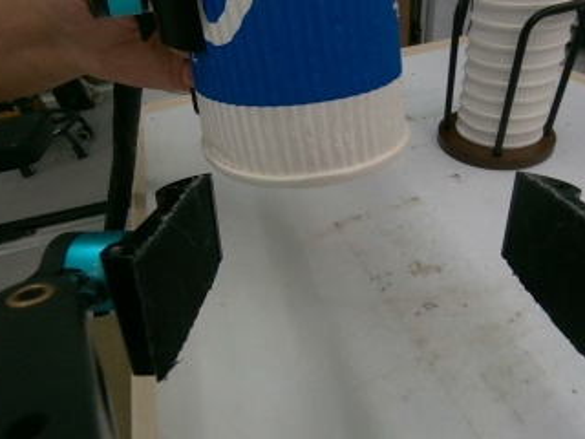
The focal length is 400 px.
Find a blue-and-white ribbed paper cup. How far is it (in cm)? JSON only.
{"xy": [297, 68], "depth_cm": 9.7}
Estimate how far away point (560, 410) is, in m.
0.19
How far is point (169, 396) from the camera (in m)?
0.21
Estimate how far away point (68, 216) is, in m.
1.37
